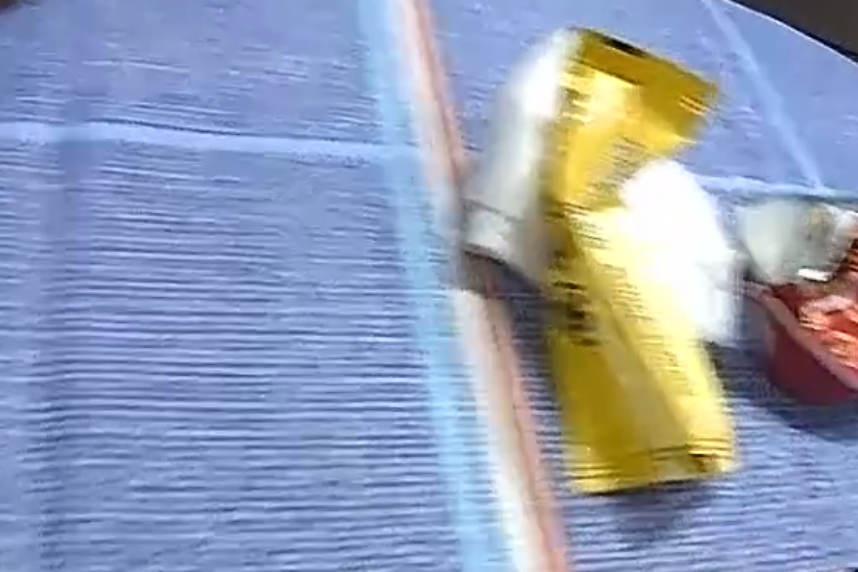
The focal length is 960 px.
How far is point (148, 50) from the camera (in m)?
0.29
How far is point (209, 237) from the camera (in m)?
0.25
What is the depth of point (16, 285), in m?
0.22
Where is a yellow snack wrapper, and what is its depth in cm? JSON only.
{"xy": [645, 409], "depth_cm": 23.1}
